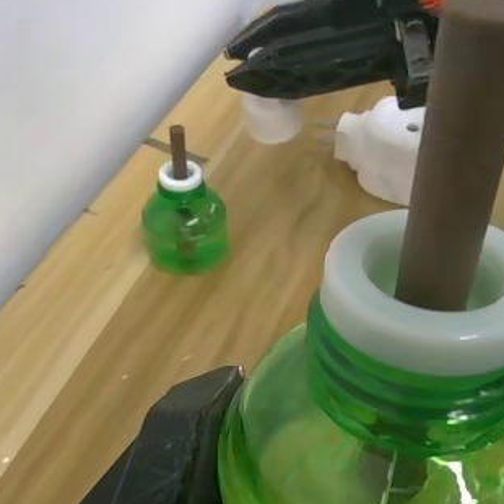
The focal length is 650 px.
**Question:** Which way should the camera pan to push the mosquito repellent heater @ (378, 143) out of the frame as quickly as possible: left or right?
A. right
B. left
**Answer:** B

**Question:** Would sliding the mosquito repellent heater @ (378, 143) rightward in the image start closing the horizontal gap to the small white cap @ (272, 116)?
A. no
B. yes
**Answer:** A

